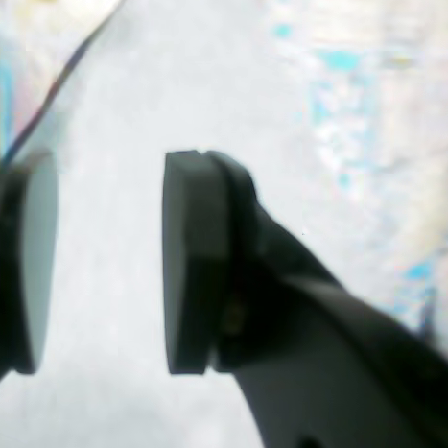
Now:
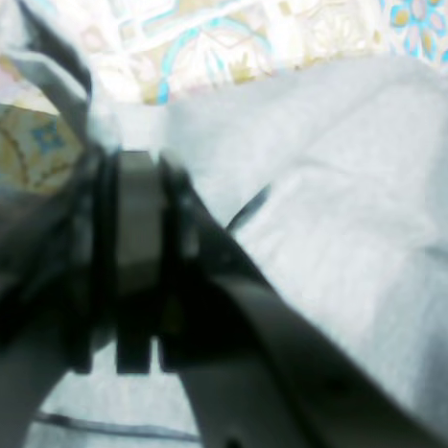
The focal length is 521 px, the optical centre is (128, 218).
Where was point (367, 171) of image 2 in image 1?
hidden
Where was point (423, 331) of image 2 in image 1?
out of view
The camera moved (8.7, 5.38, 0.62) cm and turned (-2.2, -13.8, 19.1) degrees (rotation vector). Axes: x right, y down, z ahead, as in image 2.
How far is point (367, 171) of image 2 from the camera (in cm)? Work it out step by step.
Same point in image 1: hidden, so can't triangulate
Depth ≈ 28.0 cm
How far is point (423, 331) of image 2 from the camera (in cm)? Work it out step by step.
Same point in image 1: out of view, so can't triangulate
Depth ≈ 30.8 cm
